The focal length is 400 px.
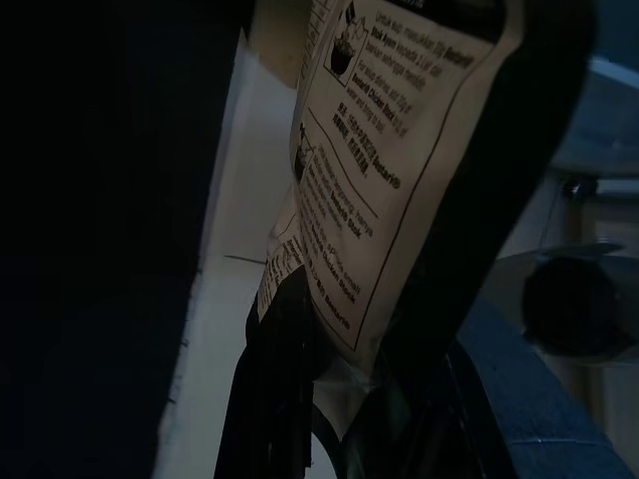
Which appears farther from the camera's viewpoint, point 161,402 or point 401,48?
point 161,402

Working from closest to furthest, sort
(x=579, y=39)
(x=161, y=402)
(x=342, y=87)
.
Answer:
(x=579, y=39)
(x=342, y=87)
(x=161, y=402)

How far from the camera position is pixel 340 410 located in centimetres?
8.0

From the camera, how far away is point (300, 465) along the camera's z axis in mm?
63

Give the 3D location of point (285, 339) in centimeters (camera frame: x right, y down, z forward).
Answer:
(-0.6, 1.7, 7.0)

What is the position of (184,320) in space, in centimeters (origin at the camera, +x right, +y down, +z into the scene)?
(-19.4, 11.7, 57.8)

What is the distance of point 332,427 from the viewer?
8.5 centimetres

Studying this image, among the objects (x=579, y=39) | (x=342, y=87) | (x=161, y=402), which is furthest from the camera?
(x=161, y=402)

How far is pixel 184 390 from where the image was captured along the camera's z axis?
59.4 centimetres

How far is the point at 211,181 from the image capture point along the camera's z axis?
54.9 centimetres

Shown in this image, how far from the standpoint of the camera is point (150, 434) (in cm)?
59.4

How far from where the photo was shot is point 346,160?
0.067 meters

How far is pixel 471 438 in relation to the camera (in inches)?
2.40

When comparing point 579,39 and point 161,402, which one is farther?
point 161,402

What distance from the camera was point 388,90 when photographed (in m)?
0.061

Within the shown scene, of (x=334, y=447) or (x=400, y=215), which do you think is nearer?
(x=400, y=215)

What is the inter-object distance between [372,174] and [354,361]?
33 millimetres

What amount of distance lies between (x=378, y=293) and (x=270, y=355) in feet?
0.072

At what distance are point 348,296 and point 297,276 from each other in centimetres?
2.1

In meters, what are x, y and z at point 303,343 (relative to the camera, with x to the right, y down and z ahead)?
(-0.003, 0.018, 0.071)

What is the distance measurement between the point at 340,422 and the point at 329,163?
0.052 metres

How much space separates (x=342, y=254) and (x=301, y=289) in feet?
0.057
